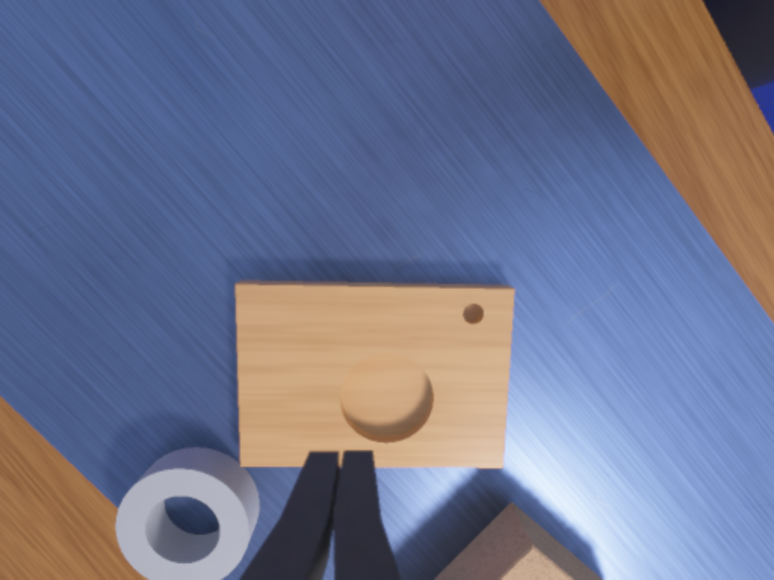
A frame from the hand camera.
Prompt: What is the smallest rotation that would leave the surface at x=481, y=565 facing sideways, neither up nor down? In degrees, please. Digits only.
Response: 0

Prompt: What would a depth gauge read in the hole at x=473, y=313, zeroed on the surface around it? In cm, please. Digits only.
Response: 0.6

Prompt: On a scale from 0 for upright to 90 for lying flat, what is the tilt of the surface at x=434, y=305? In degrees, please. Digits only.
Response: 90

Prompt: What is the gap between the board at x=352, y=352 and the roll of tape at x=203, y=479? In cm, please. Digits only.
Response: 0.5

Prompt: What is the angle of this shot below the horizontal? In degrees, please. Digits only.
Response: 81

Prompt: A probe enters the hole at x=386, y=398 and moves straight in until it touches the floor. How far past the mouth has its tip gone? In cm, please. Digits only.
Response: 0.7

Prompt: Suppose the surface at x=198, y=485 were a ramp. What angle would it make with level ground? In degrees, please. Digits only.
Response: 0

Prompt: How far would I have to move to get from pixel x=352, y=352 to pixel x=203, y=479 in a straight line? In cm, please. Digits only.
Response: 8.3

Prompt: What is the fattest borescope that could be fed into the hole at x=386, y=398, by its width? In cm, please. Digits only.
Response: 4.1

